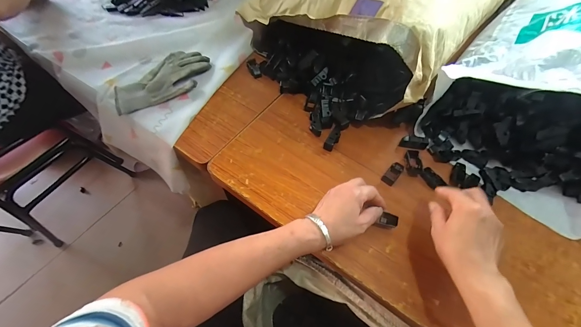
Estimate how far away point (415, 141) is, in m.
0.51
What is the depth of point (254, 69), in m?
0.61
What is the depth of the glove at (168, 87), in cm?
58.1
